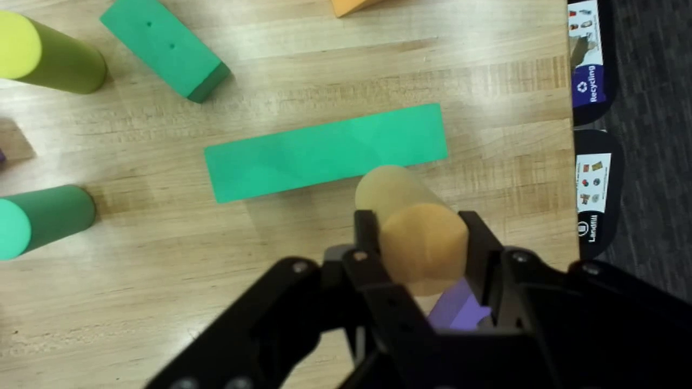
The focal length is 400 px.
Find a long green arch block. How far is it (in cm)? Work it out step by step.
Pixel: (270, 163)
Endpoints: (209, 176), (443, 129)
Size in the image = √((443 - 209)² + (176 - 129)²) = 239 px
Actual size ≈ 15.0 cm
Distance = focal length · actual size / size in the image = 400 · 15.0 / 239 = 25.1 cm
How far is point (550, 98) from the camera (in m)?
0.34
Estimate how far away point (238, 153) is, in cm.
24.4
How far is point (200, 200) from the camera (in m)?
0.32
